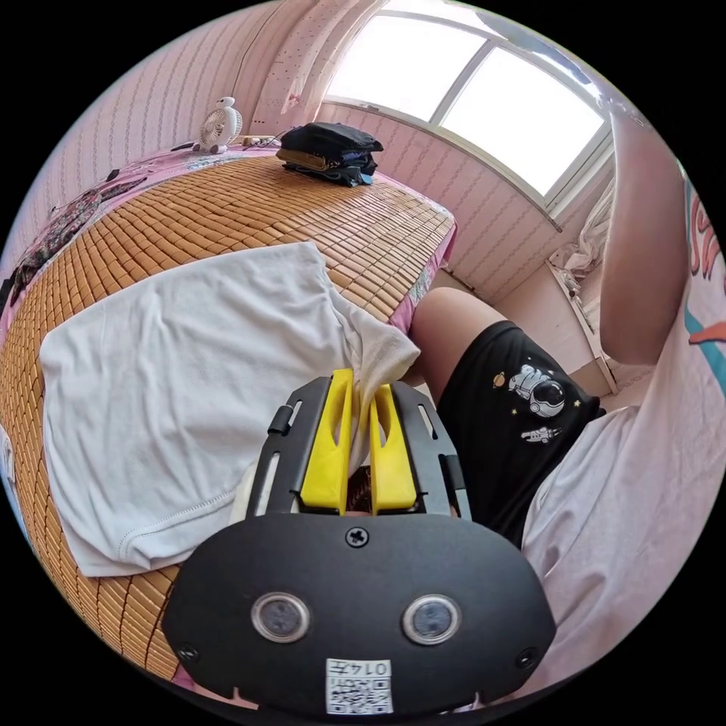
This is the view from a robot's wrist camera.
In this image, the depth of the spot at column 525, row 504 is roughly 0.140 m.
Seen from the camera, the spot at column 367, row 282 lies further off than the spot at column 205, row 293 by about 0.109 m.
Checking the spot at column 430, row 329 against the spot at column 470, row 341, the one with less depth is the spot at column 470, row 341.
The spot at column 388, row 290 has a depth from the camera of 0.330 m.
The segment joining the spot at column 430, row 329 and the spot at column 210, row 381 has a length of 0.300 m.
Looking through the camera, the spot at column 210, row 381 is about 0.174 m away.
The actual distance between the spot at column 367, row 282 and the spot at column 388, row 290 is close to 0.036 m.
